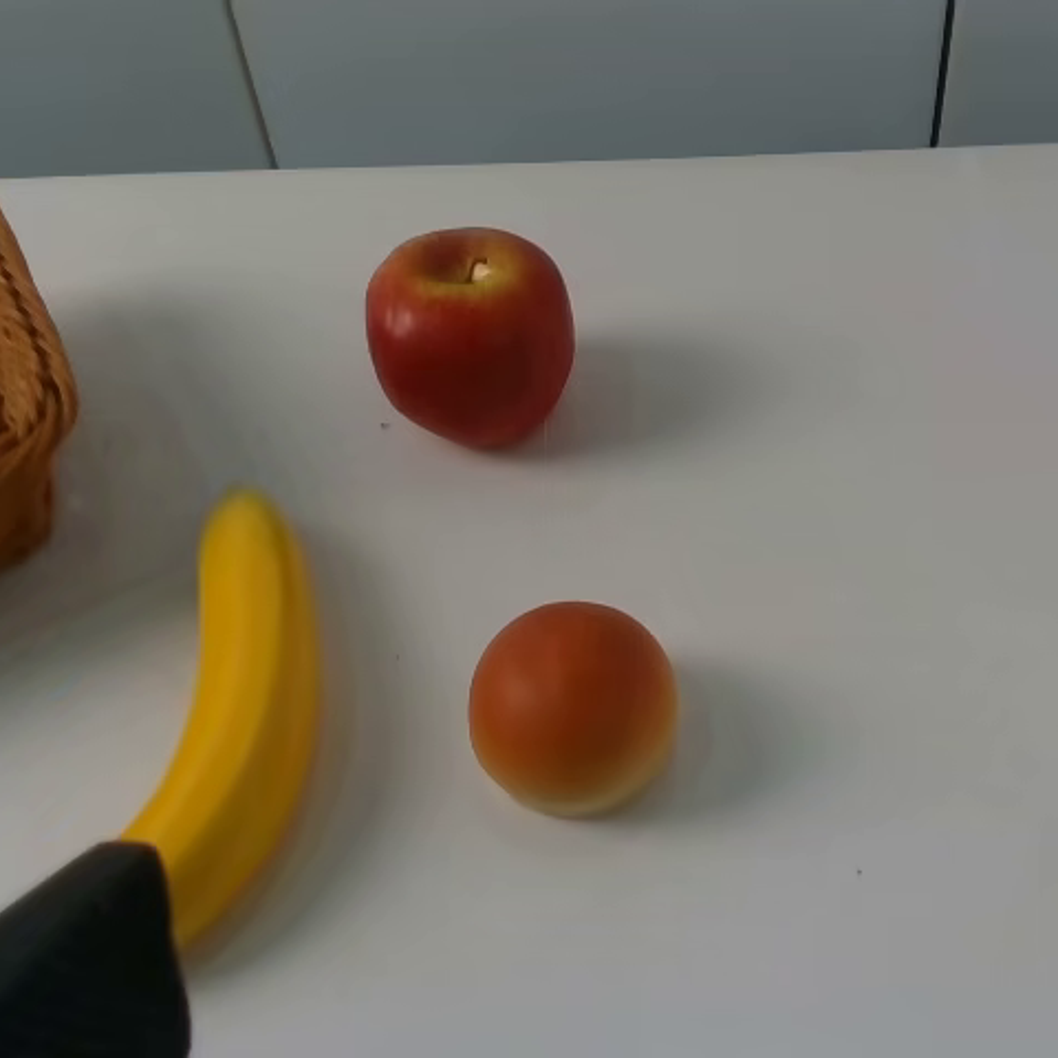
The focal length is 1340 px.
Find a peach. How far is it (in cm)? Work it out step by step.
Position in the image: (574, 706)
Opposite edges: (574, 602), (574, 816)
Size in pixels = 816 - 602 = 214 px
Actual size: about 6.7 cm
Depth = focal length * actual size / size in pixels = 1340 * 6.7 / 214 = 42.0 cm
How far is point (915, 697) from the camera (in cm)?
45.6
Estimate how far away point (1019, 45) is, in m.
0.733
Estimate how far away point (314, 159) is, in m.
0.814
